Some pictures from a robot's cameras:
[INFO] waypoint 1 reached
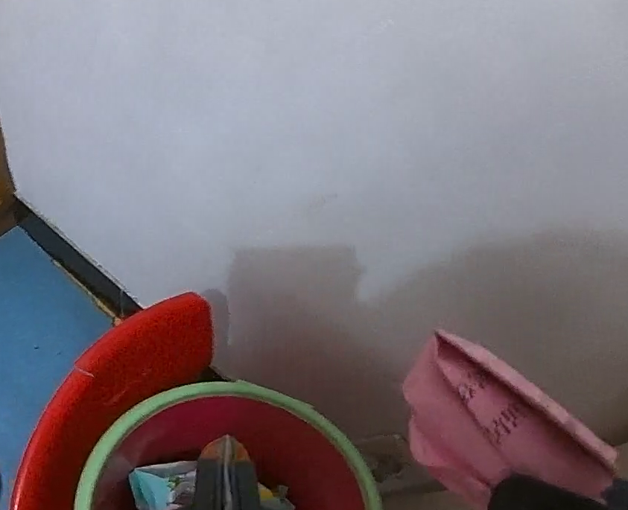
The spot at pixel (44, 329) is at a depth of 29.4 in.
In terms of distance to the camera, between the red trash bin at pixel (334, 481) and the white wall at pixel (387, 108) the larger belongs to the red trash bin.
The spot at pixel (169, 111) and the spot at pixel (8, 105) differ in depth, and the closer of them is the spot at pixel (169, 111).
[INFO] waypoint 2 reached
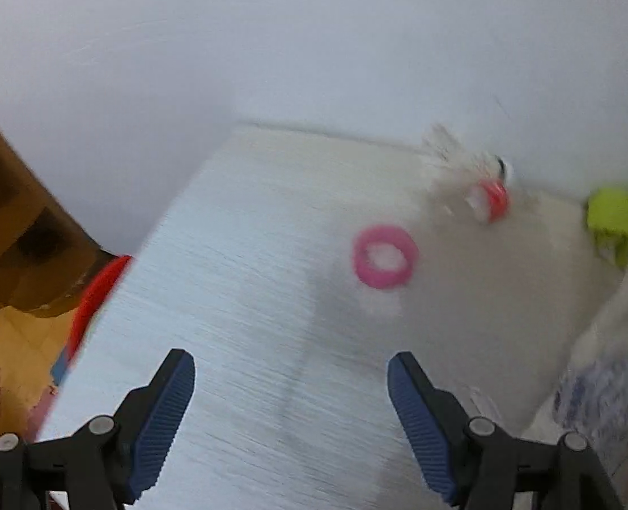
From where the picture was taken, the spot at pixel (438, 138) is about 10.5 in away.
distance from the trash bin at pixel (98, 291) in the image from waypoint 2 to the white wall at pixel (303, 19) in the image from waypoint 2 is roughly 24.2 in
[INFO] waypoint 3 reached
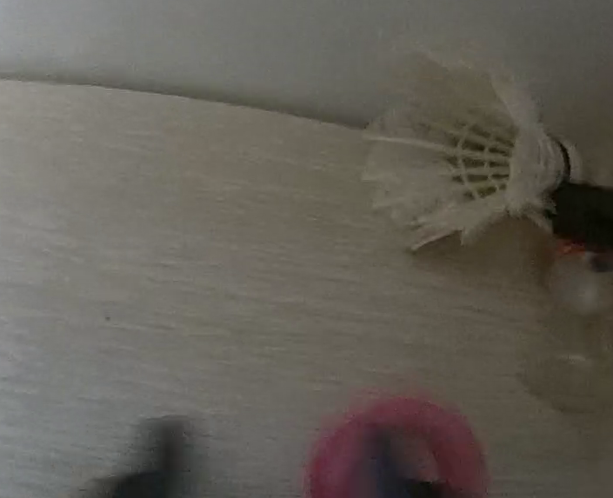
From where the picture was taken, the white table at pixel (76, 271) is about 5.8 in away.
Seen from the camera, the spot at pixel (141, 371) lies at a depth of 5.5 in.
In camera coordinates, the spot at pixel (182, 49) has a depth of 7.1 in.
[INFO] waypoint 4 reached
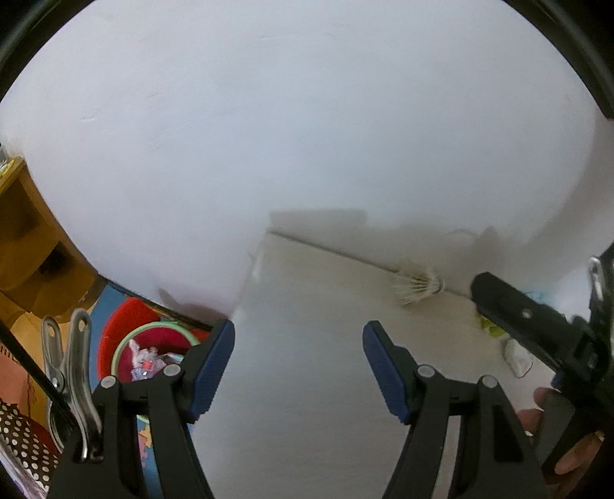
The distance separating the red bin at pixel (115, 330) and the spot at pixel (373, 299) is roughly 22.8 in.
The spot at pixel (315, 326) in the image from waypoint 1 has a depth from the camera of 19.3 in.
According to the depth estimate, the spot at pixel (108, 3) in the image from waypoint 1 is 13.8 in from the camera.
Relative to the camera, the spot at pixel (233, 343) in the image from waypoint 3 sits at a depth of 5.9 in.
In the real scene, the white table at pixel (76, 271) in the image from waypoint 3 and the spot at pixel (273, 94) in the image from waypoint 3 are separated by 4.1 in, point to point.
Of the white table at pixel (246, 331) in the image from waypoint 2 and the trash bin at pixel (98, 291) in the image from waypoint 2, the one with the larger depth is the trash bin.
